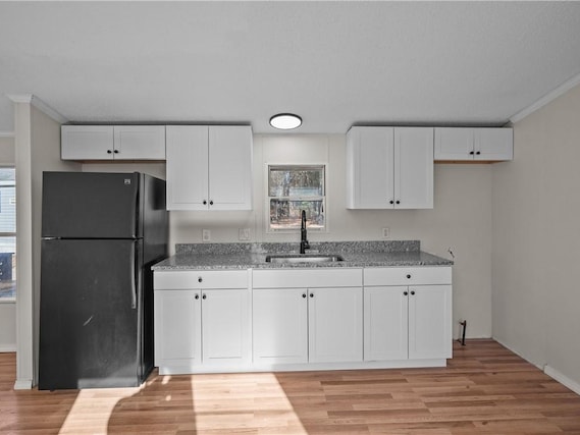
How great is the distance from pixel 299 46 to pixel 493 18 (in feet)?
3.34

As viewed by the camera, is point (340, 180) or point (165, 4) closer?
point (165, 4)

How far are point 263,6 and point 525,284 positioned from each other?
3.09 meters

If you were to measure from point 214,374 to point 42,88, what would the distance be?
8.30ft

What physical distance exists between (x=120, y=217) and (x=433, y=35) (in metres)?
2.39

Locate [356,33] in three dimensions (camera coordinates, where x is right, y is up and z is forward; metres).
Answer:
(0.36, 1.01, 1.91)

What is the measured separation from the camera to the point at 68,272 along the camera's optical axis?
8.42ft

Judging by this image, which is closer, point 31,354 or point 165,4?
point 165,4

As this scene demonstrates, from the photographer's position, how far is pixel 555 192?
274 cm

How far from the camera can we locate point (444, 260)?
2.94 m

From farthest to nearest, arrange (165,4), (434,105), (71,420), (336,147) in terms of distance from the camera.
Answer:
(336,147) → (434,105) → (71,420) → (165,4)

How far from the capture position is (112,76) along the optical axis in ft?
7.65

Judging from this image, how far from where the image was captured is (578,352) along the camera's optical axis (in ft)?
8.25

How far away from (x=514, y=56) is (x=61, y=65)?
283cm

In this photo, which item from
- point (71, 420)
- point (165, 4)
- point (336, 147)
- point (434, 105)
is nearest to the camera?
point (165, 4)

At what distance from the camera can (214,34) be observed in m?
1.90

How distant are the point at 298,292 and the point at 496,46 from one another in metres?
2.15

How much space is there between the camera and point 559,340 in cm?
270

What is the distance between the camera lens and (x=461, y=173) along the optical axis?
362cm

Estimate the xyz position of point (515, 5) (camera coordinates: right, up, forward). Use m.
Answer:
(1.09, 1.03, 1.70)

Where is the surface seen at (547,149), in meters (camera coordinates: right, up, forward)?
(2.08, 0.55, 2.83)

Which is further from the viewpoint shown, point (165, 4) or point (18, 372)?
point (18, 372)

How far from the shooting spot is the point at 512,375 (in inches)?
111
